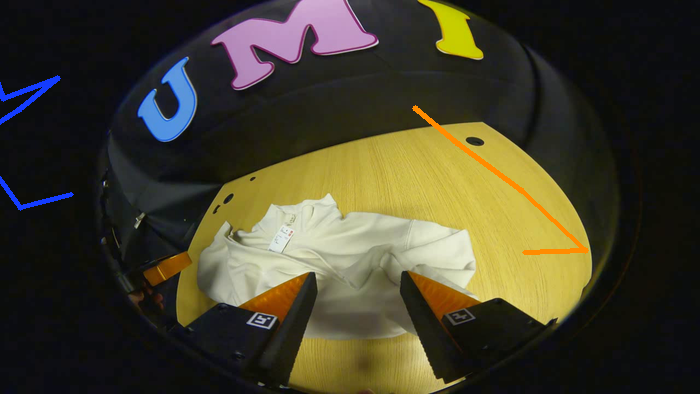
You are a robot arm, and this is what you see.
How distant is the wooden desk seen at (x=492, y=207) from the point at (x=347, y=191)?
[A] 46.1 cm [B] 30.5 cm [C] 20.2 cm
B
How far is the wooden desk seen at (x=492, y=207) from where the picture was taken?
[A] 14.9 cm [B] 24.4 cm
B
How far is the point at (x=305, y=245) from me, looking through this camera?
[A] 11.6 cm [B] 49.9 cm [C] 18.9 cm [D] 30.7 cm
D
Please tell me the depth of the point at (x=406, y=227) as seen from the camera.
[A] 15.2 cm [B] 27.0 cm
B
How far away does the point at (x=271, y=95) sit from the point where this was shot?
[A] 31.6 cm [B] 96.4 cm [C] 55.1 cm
A
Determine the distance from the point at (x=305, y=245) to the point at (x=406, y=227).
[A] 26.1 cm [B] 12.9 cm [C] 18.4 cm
C
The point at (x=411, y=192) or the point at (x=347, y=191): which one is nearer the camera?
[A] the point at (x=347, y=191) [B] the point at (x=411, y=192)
B
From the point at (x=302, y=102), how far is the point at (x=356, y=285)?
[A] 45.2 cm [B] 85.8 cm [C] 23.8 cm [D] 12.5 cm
A
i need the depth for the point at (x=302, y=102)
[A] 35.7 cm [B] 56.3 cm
A
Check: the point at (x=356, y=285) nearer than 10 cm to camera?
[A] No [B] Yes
A
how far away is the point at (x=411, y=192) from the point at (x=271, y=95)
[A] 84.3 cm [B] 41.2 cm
B
